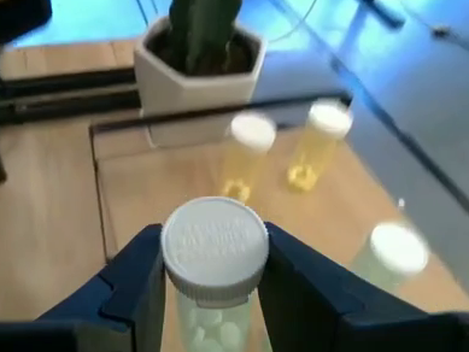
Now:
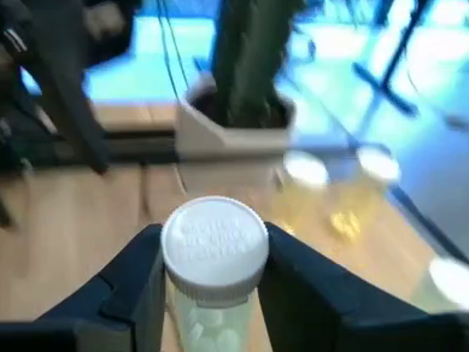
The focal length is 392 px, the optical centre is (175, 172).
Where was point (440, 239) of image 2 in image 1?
[421, 159]
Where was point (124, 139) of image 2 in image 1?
[88, 85]
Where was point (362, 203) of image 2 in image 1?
[317, 156]
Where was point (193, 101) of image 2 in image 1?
[150, 44]
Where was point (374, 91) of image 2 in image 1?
[358, 3]
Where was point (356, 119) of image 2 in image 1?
[338, 37]
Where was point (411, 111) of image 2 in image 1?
[396, 23]
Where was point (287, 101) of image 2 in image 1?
[252, 40]
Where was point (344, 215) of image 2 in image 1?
[301, 168]
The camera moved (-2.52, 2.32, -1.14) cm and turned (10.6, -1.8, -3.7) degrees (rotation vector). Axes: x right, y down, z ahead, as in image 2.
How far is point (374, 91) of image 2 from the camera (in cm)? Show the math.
Match in image 1: (358, 3)
Lens distortion: small
With the camera's turn undone = (358, 3) rotated by (-10.6, 1.8, 3.7) degrees = (370, 93)
Parallax in x = 370 − 374 = -4 px, too small to triangulate
Depth by eye ≈ 289.7 cm
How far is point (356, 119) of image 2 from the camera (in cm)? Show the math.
Match in image 1: (338, 37)
Lens distortion: small
With the camera's turn undone = (338, 37) rotated by (-10.6, 1.8, 3.7) degrees = (351, 123)
Parallax in x = 351 − 356 = -5 px, too small to triangulate
Depth by eye ≈ 251.5 cm
